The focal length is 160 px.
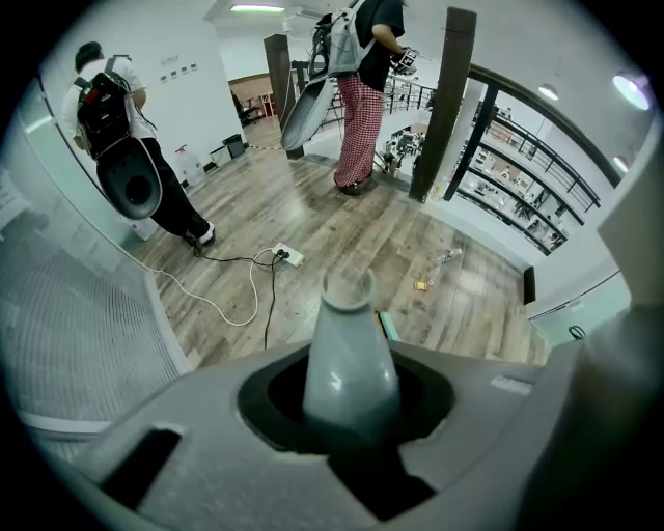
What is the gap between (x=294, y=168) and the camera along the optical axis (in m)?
1.44

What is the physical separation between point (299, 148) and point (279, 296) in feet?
5.18

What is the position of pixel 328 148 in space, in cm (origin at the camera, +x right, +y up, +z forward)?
(-9.2, 143.2, 169.8)

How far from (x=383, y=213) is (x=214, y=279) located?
1209 millimetres

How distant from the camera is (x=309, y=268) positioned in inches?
33.61

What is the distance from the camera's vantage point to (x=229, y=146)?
1645 mm

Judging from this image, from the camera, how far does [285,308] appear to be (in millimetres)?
745

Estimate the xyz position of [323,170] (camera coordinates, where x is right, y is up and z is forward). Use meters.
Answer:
(-0.121, 0.894, 1.375)

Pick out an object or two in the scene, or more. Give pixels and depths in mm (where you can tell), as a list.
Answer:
- white power strip (286, 255): 855 mm
- dark pillar (437, 105)
- grey dustpan handle (348, 357)

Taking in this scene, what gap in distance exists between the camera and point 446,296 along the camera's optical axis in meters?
0.73

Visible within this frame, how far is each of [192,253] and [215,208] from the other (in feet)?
1.64

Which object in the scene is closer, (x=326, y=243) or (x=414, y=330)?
(x=414, y=330)

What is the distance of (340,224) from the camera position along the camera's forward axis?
1.01m

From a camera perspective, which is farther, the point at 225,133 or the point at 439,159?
the point at 225,133

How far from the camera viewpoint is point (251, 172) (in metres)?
1.49

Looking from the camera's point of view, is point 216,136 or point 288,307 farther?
point 216,136

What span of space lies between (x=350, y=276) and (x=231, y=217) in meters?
1.07

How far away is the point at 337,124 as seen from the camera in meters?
1.95
